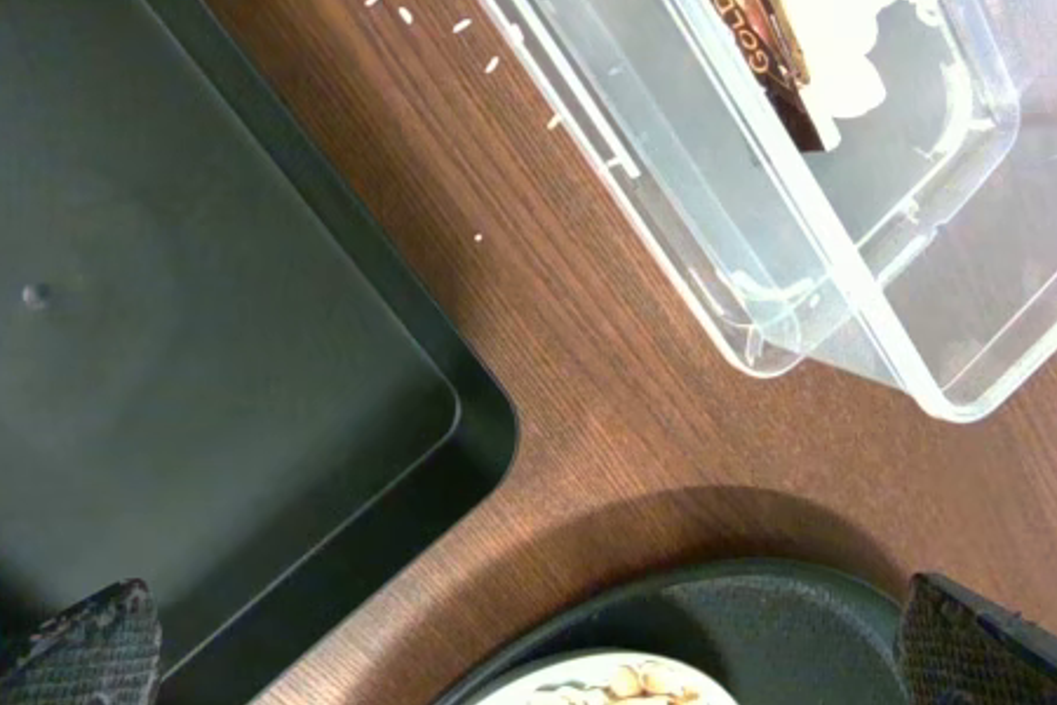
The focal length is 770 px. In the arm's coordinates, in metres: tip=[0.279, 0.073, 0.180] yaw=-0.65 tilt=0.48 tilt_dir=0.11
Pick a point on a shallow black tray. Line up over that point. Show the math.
Shallow black tray: pixel (135, 379)
Where the gripper would land: (345, 376)
Offset right in the picture ≈ -0.068 m
Offset up in the picture ≈ 0.002 m
Picture right, in the arm's axes = (cos(yaw), sin(yaw)) = (cos(-0.65), sin(-0.65)) = (0.796, -0.605)
Picture up, in the arm's axes = (-sin(yaw), cos(yaw)) = (0.605, 0.796)
Move = offset right · picture right + offset up · picture up = -0.068 · (0.796, -0.605) + 0.002 · (0.605, 0.796) = (-0.053, 0.043) m
Target = tip + move = (0.279, 0.073) + (-0.053, 0.043) = (0.226, 0.116) m
Length of the move = √((-0.053)² + 0.043²) = 0.068 m
Lined up to begin with (within 0.02 m)? 0.068 ≥ 0.02, so no
